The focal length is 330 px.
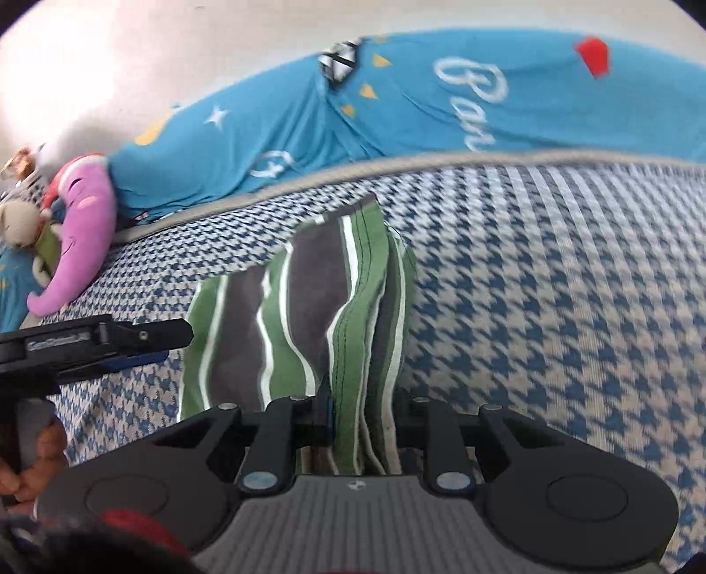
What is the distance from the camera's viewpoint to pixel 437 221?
0.958ft

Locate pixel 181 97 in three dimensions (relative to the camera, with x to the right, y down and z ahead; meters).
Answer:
(-0.339, -0.404, 0.472)

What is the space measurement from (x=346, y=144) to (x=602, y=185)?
0.319 m

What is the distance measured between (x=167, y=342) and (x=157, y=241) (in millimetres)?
390

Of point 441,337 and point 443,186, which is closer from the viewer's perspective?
point 441,337

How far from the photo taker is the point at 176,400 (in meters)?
0.238

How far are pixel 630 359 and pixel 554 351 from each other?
57 millimetres

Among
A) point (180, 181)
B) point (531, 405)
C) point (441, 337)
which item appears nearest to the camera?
point (531, 405)

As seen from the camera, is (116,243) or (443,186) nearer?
(443,186)

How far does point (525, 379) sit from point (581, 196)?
0.706 feet

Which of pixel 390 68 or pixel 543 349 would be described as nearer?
pixel 543 349

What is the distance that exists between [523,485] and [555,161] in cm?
39.2

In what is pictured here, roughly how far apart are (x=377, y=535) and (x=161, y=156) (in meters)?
0.633

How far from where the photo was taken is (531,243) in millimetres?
242

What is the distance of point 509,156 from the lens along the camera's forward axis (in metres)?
0.335

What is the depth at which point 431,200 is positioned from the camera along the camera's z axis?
315 millimetres

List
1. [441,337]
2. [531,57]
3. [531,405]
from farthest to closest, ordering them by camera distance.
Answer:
[531,57] → [441,337] → [531,405]

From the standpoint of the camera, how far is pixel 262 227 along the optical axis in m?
0.379

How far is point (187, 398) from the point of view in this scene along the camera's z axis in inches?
7.45

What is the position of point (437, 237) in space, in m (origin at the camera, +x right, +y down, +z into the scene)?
(0.070, -0.061, 0.277)

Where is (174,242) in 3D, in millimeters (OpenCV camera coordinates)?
(-278, -99, 440)

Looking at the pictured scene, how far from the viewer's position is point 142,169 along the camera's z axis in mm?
491

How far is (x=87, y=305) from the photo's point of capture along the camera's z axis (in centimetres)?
41.6
